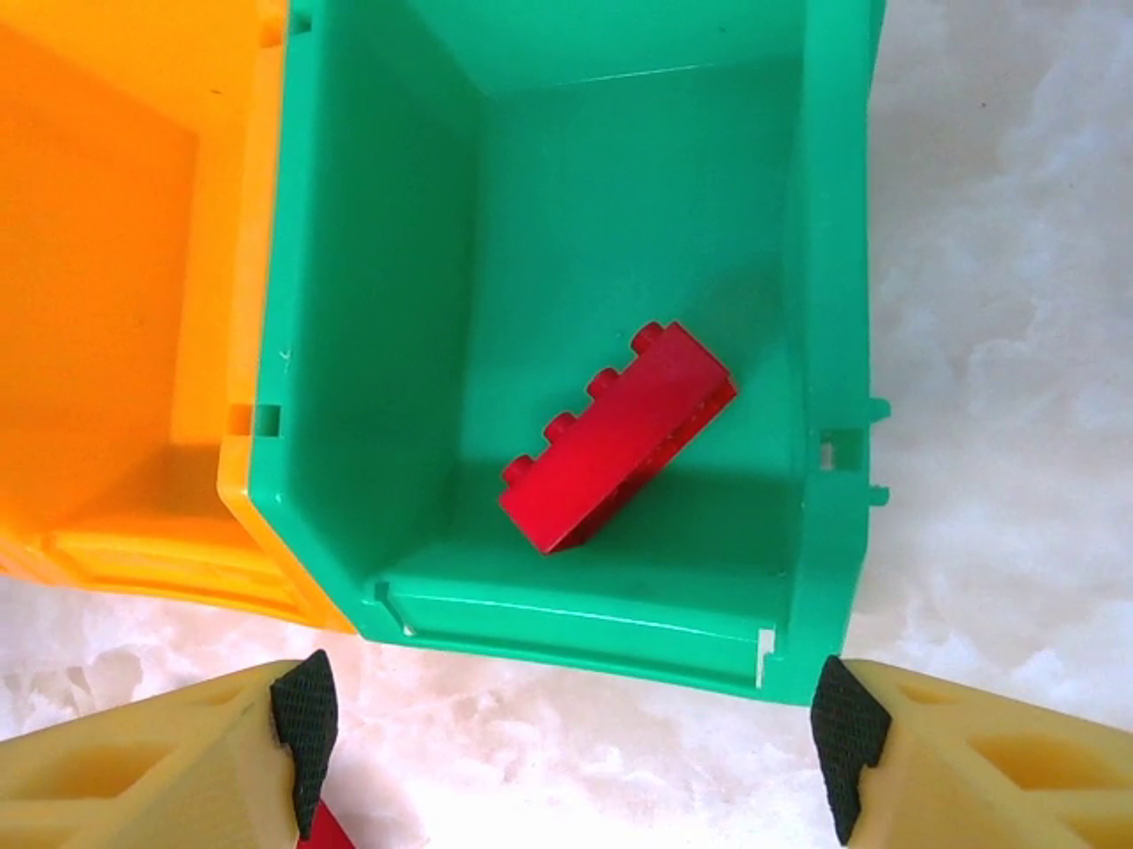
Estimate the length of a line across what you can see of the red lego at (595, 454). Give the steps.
True size ≈ 6.3 cm
Endpoints: (521, 529), (704, 346)
Size in the image = √((704 - 521)² + (529 - 346)²) = 259 px
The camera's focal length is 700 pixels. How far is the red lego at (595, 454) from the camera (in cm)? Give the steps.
Distance from the camera = focal length × true size / size in the image = 700 × 6.3 / 259 = 17.0 cm
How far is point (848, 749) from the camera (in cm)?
8.3
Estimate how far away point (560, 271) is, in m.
0.21
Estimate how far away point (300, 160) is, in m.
0.15
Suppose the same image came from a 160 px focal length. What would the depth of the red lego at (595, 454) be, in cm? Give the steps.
Distance from the camera = focal length × true size / size in the image = 160 × 6.3 / 259 = 3.9 cm
